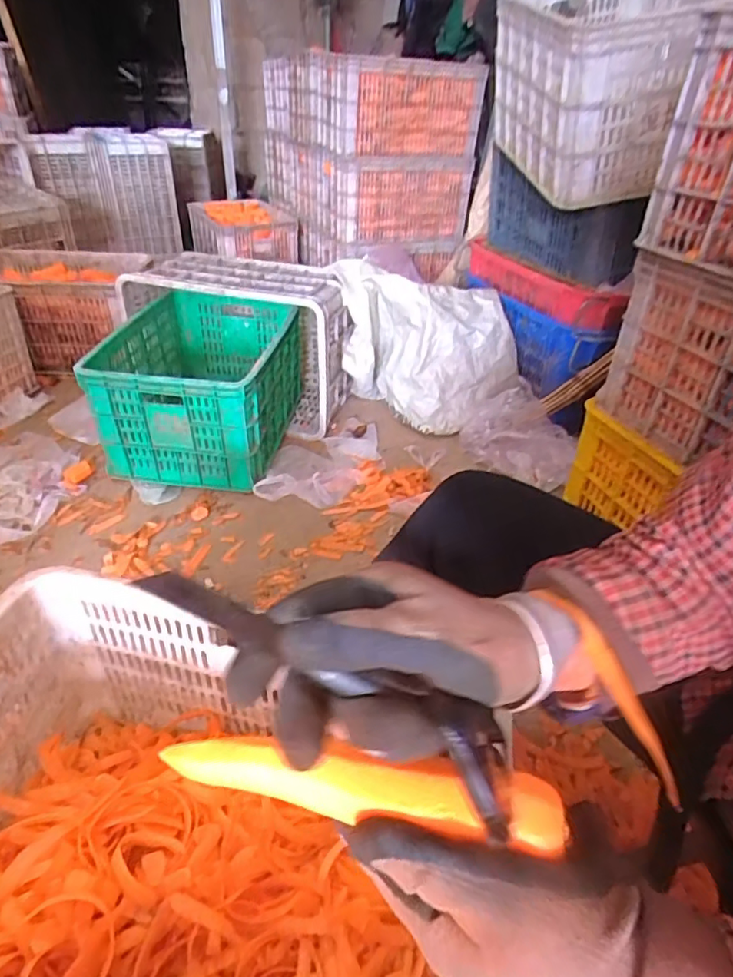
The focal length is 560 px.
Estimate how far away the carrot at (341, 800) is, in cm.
28.5
